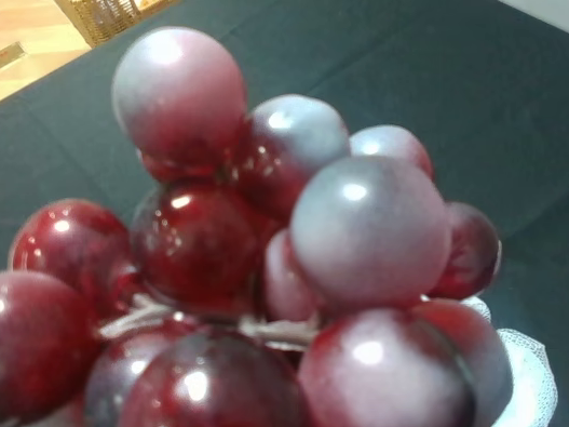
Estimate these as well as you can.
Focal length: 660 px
What's the distance from my viewpoint to the surface at 261,10 (m)? Answer in JSON. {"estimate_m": 0.600}
Q: distance between the surface at 500,125 and the surface at 214,15 (m)? Answer in JSON. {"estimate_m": 0.286}
Measure how far the surface at 509,102 and the surface at 261,10 are from each other. Report lengths in m. Answer in JSON. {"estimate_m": 0.242}
